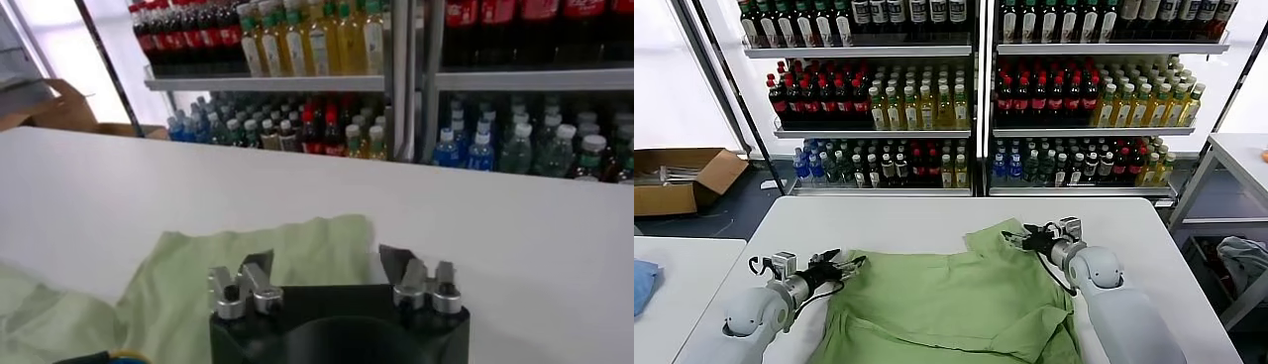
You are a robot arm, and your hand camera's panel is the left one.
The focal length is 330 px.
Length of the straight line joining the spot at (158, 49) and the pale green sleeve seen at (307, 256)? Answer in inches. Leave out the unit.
43.3
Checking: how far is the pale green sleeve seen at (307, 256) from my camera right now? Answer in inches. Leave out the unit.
9.4
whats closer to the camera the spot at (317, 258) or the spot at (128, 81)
spot at (317, 258)
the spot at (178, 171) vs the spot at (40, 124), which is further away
spot at (40, 124)
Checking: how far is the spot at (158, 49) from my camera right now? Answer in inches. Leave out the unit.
42.1
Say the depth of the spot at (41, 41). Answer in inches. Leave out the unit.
91.8
